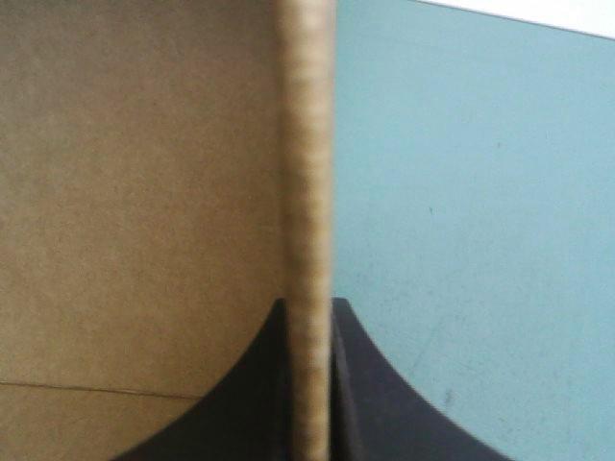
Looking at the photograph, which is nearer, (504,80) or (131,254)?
(131,254)

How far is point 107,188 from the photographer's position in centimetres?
15.9

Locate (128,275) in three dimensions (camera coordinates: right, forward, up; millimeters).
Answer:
(-62, 166, -23)

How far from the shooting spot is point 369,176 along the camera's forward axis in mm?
419

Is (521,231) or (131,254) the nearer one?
(131,254)

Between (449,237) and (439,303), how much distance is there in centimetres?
5.6

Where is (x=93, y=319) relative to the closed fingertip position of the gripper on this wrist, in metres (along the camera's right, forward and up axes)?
(-0.078, 0.049, -0.008)

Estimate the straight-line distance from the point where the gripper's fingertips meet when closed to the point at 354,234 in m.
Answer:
0.281

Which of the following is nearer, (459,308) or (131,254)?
(131,254)

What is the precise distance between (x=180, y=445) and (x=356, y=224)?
0.348 metres

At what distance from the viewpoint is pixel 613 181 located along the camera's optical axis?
1.336ft

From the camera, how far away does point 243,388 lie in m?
0.078

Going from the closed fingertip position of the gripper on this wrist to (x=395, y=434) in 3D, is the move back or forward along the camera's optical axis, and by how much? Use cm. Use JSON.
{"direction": "back", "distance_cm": 5.7}

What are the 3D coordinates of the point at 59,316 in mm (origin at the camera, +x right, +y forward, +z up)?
(-89, 173, -39)

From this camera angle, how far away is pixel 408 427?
68 mm

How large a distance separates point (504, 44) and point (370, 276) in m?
0.262

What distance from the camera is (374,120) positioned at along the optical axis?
17.20 inches

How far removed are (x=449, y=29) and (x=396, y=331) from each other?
0.296 metres

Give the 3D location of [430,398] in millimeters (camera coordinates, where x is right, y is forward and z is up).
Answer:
(92, 355, -141)

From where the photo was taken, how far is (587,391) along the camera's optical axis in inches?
13.90

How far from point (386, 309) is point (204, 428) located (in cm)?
32.5

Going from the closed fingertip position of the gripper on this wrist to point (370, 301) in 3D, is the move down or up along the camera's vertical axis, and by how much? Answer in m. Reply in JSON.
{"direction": "down", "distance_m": 0.042}

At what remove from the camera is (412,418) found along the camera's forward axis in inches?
2.78

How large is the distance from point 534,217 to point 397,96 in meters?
0.161

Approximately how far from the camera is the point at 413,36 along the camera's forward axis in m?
0.466
